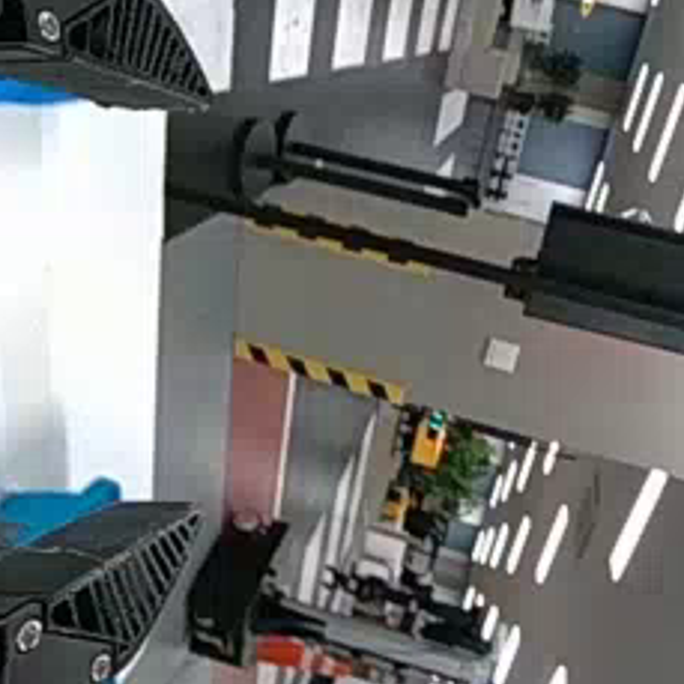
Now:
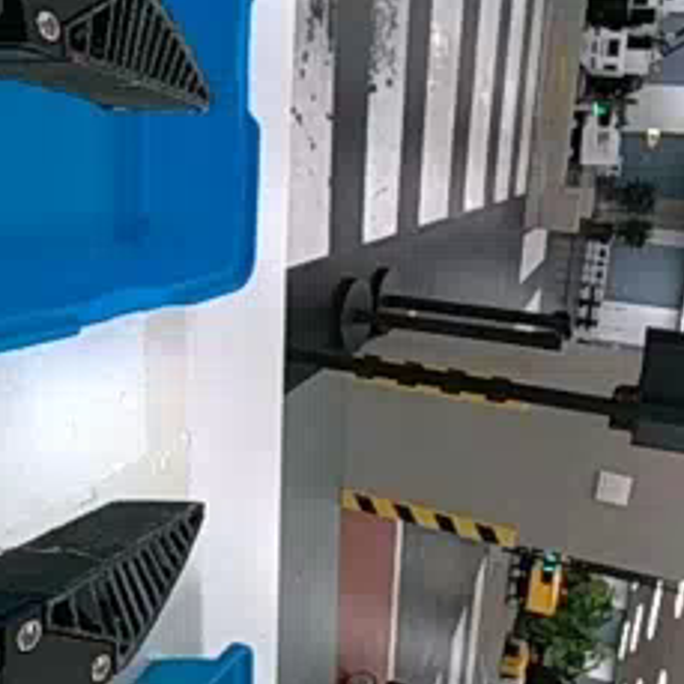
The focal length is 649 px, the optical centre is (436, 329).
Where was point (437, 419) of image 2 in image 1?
[337, 276]
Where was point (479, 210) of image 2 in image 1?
[398, 61]
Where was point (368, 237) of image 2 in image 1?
[276, 74]
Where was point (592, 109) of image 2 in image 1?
out of view
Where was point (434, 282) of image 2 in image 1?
[344, 133]
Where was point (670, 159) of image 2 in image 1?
[600, 33]
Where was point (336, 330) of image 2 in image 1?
[234, 172]
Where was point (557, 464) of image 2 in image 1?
[451, 329]
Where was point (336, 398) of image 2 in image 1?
[231, 245]
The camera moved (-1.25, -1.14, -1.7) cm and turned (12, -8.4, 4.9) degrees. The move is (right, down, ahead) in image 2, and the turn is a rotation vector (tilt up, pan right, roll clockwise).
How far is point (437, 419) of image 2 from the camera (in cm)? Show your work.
In image 1: (337, 276)
Lens distortion: small
With the camera's turn undone = (337, 276) rotated by (-12, 8.4, -4.9) degrees = (435, 417)
Disparity in x = 435 - 437 = -2 px, too small to triangulate
Depth by eye: about 271.1 cm
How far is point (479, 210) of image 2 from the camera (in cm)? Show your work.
In image 1: (398, 61)
Lens distortion: small
With the camera's turn undone = (398, 61) rotated by (-12, 8.4, -4.9) degrees = (477, 209)
Disparity in x = 477 - 479 = -2 px, too small to triangulate
Depth by eye: about 472.6 cm
